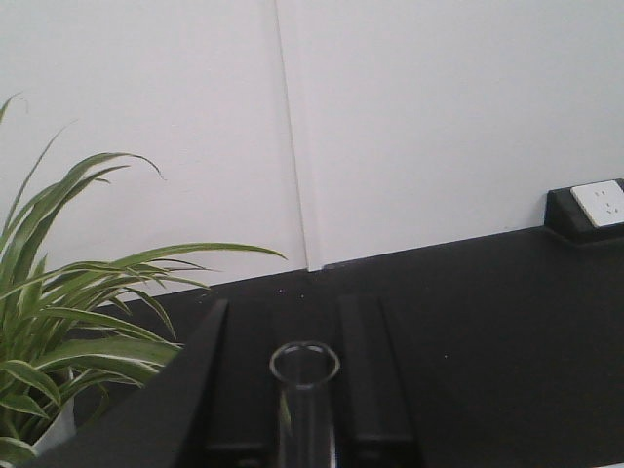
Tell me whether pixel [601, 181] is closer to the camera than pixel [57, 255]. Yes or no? No.
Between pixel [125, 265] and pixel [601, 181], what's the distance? Pixel [601, 181] lies at a distance from pixel [125, 265] of about 32.9 inches.
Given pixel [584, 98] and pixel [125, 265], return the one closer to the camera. Of pixel [584, 98] and pixel [125, 265], nearest the camera position is pixel [125, 265].
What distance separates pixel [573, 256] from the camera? In this image, the depth of pixel [573, 256] is roughly 30.8 inches.
